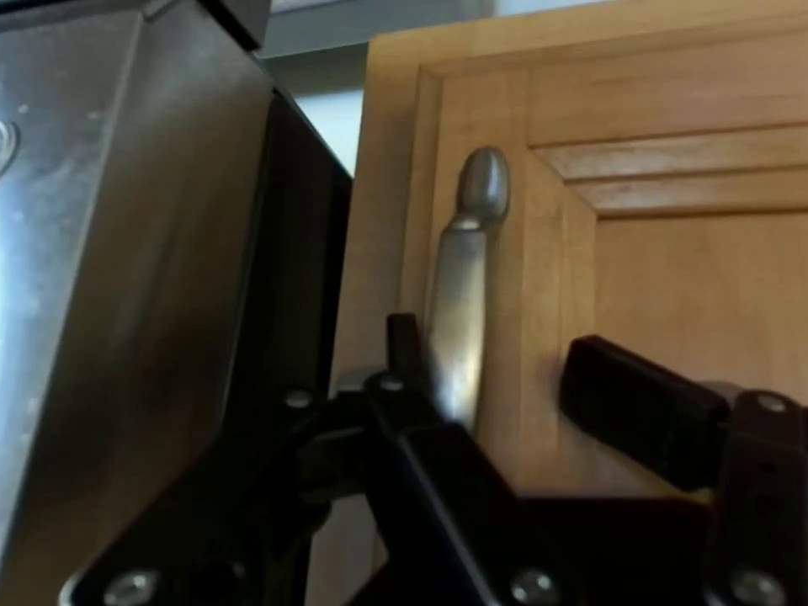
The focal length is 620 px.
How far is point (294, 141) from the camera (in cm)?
18.4
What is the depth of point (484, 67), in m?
0.19
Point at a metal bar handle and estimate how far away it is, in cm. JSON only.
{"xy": [462, 287], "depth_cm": 15.1}
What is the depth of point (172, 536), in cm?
8.4
